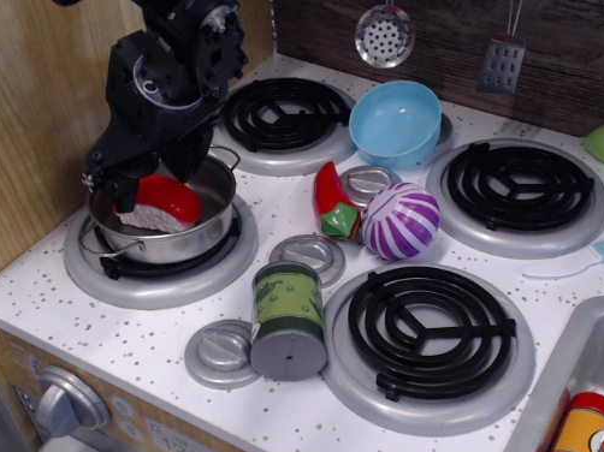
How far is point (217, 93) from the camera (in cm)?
47.0
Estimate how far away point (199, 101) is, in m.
0.407
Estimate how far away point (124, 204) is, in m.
0.464
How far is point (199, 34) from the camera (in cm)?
34.8
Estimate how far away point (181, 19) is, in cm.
33.1
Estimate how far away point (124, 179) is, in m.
0.438
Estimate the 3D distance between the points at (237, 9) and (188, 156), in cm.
14.6
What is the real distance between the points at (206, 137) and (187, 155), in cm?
2.4
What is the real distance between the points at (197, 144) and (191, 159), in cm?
1.8
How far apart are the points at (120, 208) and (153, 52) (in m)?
0.119
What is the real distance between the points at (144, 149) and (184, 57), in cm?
8.0
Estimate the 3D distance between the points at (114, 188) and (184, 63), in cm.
10.8
